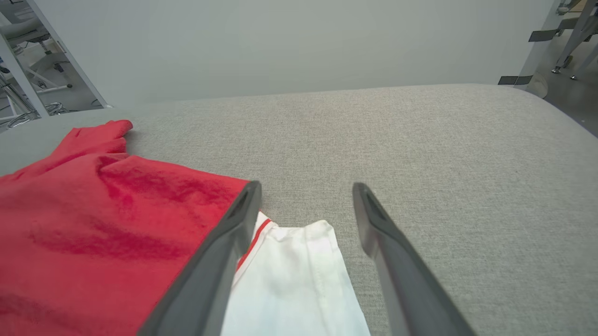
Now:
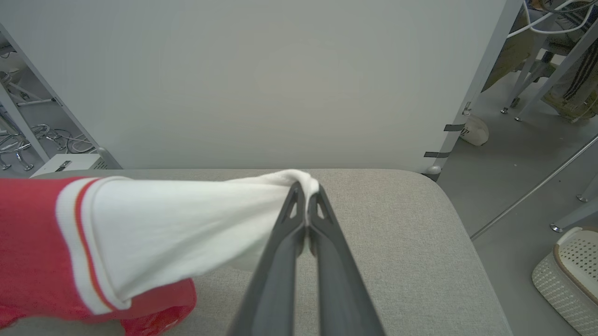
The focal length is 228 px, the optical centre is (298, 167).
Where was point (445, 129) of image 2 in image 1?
[531, 38]
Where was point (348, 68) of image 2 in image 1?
out of view
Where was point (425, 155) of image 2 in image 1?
[500, 81]
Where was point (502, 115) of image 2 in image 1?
[555, 75]
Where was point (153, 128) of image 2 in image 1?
[164, 71]
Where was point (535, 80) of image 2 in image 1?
[586, 39]
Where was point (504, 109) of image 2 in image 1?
[556, 68]
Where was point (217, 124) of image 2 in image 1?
[238, 56]
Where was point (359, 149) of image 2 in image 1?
[416, 77]
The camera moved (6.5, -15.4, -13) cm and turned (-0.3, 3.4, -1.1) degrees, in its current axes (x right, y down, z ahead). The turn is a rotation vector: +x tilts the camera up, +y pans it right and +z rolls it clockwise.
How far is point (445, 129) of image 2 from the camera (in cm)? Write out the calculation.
In image 1: (531, 38)
Lens distortion: too large to triangulate
Depth by eye ≈ 58.2 cm
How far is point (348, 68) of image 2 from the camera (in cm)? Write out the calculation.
In image 1: out of view, so can't triangulate
Depth by eye ≈ 51.0 cm
